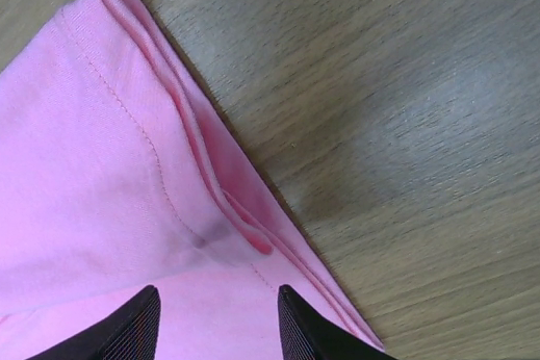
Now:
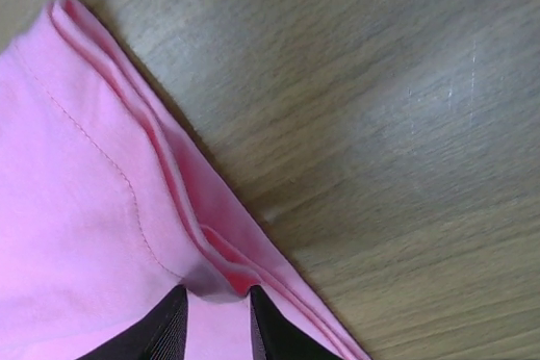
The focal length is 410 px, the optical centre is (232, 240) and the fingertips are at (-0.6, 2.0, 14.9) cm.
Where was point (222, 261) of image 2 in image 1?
[239, 222]
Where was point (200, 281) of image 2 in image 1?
[217, 239]
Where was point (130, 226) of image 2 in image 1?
[153, 186]
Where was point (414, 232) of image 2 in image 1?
[408, 193]
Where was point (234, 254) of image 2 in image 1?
[248, 217]
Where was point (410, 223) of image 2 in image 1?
[403, 184]
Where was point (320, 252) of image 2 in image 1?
[322, 215]
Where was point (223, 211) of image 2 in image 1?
[238, 175]
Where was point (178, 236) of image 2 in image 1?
[200, 194]
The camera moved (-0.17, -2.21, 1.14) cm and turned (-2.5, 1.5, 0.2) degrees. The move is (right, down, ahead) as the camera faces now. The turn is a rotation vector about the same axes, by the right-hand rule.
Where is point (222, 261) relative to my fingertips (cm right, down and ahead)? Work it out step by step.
Same point in image 1: (239, 222)
Lens distortion: small
Without the rotation = (239, 222) rotated by (2.5, -1.5, -0.2) degrees = (228, 204)
Shift in y = 204 − 261 = -57 px
Pixels from centre = 204 − 240 = -36 px
Depth = (focal length × move down − pixels from centre × move ahead) ÷ shift = (410 × (-2.21) − (-36) × 1.14) ÷ (-57) = (-906.1 − (-41.04)) ÷ (-57) = -865.06 ÷ (-57) = 15.2 cm
Right of the camera = (x − centre x) × depth ÷ focal length = (222 − 232) × 15.2 ÷ 410 = -0.4 cm
Down from the camera = (y − centre y) × depth ÷ focal length = (261 − 240) × 15.2 ÷ 410 = 0.8 cm
From the fingertips = (right, down, depth) − fingertips = (-0.4, 0.8, 15.2) − (-0.6, 2.0, 14.9) = (0.2, -1.2, 0.3) cm
Would closing now pinch that exact spot? maybe
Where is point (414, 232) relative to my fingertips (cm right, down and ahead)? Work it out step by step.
Same point in image 1: (408, 193)
Lens distortion: small
Without the rotation = (408, 193) rotated by (2.5, -1.5, -0.2) degrees = (396, 175)
Shift in y = 175 − 232 = -57 px
Pixels from centre = 175 − 240 = -65 px
Depth = (focal length × move down − pixels from centre × move ahead) ÷ shift = (410 × (-2.21) − (-65) × 1.14) ÷ (-57) = (-906.1 − (-74.1)) ÷ (-57) = -832 ÷ (-57) = 14.6 cm
Right of the camera = (x − centre x) × depth ÷ focal length = (414 − 232) × 14.6 ÷ 410 = 6.5 cm
Down from the camera = (y − centre y) × depth ÷ focal length = (232 − 240) × 14.6 ÷ 410 = -0.3 cm
From the fingertips = (right, down, depth) − fingertips = (6.5, -0.3, 14.6) − (-0.6, 2.0, 14.9) = (7.1, -2.3, -0.3) cm
Would closing now pinch that exact spot? no
